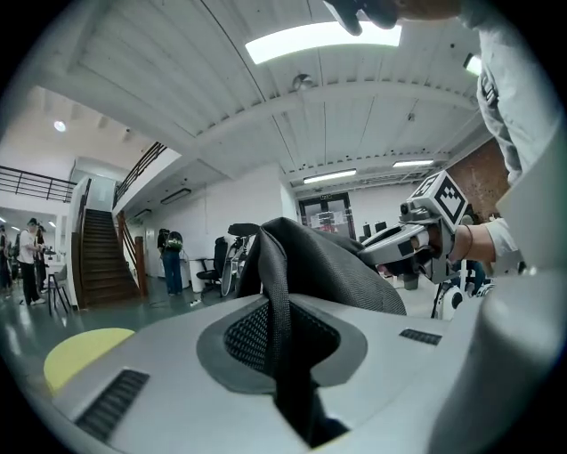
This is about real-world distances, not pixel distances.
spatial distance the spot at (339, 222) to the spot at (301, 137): 3.36 m
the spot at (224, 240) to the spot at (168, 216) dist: 2.54 m
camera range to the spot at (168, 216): 3.48 m
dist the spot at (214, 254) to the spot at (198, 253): 0.54 m
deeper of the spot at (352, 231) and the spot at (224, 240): the spot at (352, 231)
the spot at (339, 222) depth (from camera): 4.61 m
